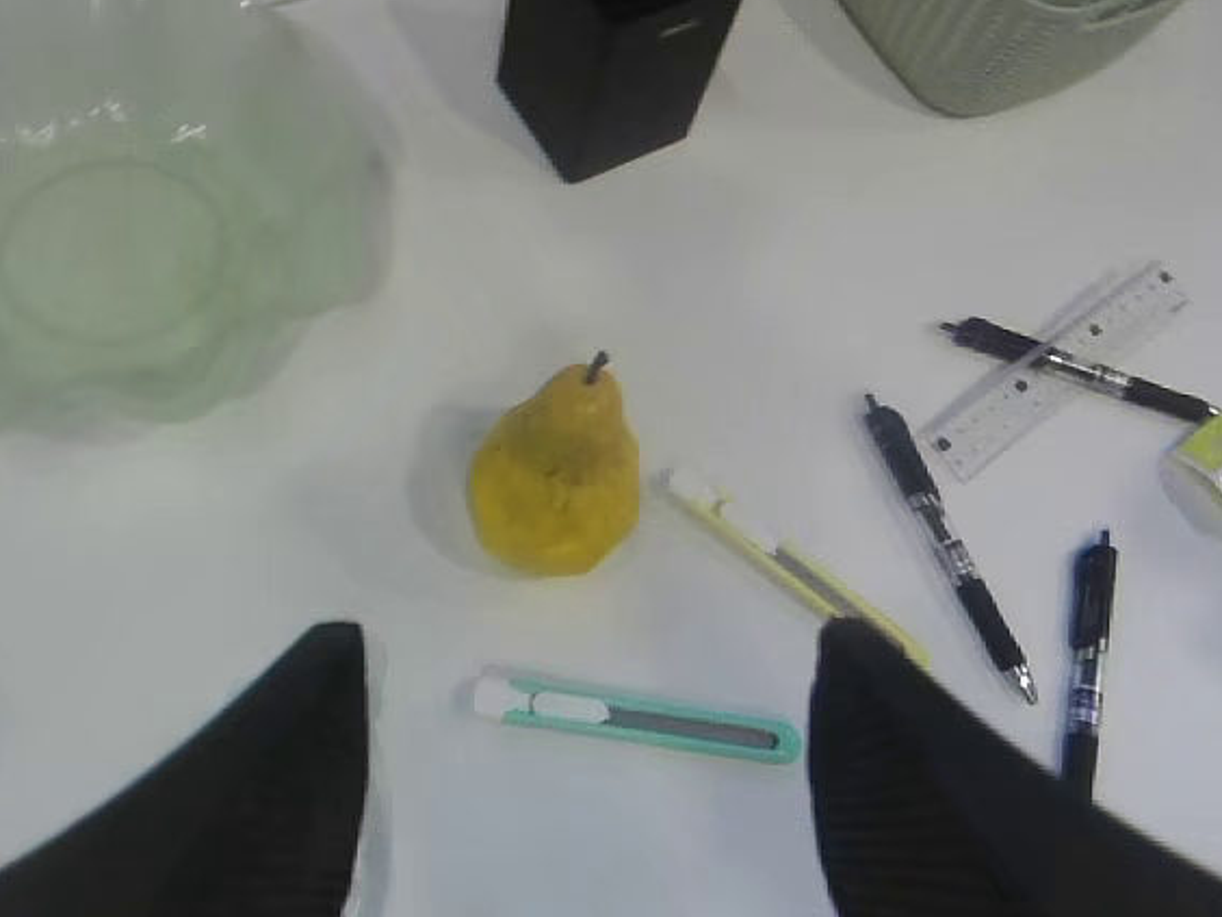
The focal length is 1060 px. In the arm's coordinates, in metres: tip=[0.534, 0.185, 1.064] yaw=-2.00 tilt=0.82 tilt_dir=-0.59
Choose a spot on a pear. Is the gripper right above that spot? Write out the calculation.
Pear: at (553, 478)
Where the gripper would land: (443, 846)
Error right in the image ≈ 0.029 m
Error up in the image ≈ 0.120 m
Image right, in the arm's axes = (cos(yaw), sin(yaw)) = (cos(-2.00), sin(-2.00)) = (-0.416, -0.909)
Image up, in the arm's axes = (-sin(yaw), cos(yaw)) = (0.909, -0.416)
Move = error right · image right + error up · image up = 0.029 · (-0.416, -0.909) + 0.120 · (0.909, -0.416) = (0.097, -0.076) m
Target = tip + move = (0.534, 0.185) + (0.097, -0.076) = (0.631, 0.109) m
Length of the move = √(0.097² + (-0.076)²) = 0.123 m
Lined up (within 0.02 m)? 0.123 ≥ 0.02, so no
